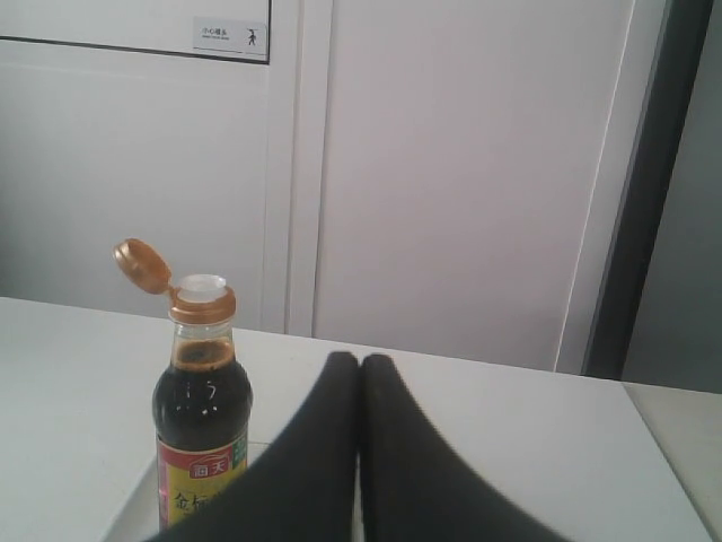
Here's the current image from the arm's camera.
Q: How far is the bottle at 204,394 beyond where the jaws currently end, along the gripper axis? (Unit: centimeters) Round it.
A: 21
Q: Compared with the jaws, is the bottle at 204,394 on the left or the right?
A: left
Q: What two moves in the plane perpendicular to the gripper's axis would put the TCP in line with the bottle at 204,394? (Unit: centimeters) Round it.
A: 10 to the left and 14 down
